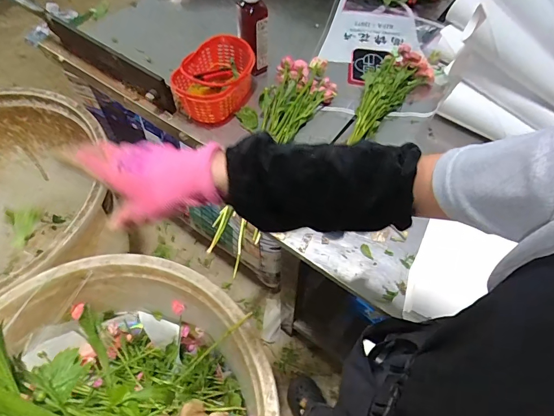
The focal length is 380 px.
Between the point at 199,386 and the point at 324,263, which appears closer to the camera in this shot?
the point at 324,263

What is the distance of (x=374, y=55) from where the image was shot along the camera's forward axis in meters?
1.035

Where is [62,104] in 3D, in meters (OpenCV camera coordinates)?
(-0.700, -0.339, 1.256)

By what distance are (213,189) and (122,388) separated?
0.924 metres

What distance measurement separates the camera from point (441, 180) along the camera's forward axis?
0.327 m

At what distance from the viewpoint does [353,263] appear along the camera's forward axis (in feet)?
2.264

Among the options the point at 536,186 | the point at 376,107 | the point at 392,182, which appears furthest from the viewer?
the point at 376,107

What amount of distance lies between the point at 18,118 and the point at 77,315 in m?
0.799

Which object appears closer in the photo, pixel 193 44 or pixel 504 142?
pixel 504 142

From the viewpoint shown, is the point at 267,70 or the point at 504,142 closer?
the point at 504,142

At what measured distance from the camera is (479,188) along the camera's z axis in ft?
0.973

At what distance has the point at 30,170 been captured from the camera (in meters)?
1.535

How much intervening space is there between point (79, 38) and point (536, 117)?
40.81 inches

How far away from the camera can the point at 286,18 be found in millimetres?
1231

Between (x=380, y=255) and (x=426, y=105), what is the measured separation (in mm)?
459

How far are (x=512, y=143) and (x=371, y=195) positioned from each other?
12.0cm

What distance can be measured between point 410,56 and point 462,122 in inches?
8.74

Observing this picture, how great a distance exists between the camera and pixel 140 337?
3.795 ft

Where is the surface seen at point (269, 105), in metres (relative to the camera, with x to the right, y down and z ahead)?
(-0.017, -0.242, 0.905)

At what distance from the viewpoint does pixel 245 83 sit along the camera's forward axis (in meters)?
0.906

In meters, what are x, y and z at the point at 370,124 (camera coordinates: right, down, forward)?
(0.205, -0.184, 0.842)

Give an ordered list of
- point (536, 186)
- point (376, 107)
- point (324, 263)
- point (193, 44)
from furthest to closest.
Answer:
point (193, 44)
point (376, 107)
point (324, 263)
point (536, 186)

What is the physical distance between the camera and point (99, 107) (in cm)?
121.2
